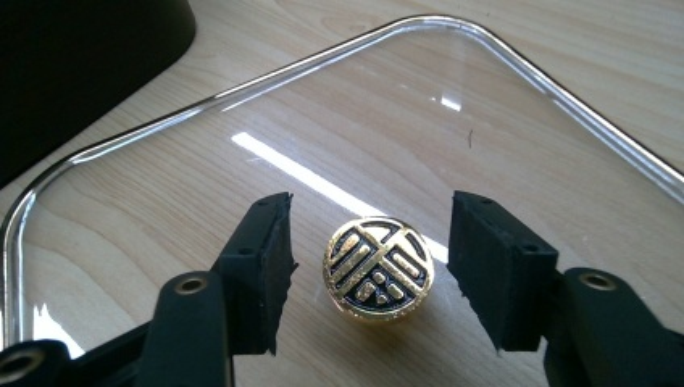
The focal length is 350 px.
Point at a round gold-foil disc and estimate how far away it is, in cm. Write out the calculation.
Pixel: (378, 268)
Endpoints: (323, 270), (433, 270)
Apparent size = 433 - 323 = 110 px
Real size ≈ 3.2 cm
Distance = focal length * real size / apparent size = 350 * 3.2 / 110 = 10.2 cm
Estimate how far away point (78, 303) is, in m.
0.131
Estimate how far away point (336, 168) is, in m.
0.156
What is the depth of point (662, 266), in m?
0.125
